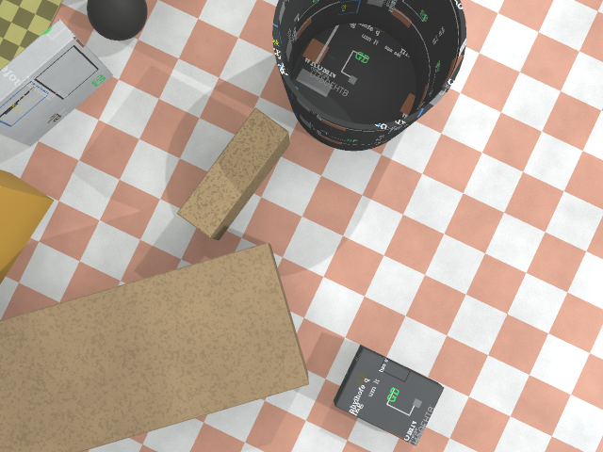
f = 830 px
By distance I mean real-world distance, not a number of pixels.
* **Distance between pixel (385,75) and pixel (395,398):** 9.2 in
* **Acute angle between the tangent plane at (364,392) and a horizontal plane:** 0°
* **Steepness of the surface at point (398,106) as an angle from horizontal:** 0°
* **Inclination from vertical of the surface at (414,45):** 3°
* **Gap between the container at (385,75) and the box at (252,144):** 0.5 in
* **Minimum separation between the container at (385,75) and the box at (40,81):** 4.9 in
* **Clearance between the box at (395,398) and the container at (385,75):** 5.5 in
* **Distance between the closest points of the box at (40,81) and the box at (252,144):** 4.3 in
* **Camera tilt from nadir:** 3°
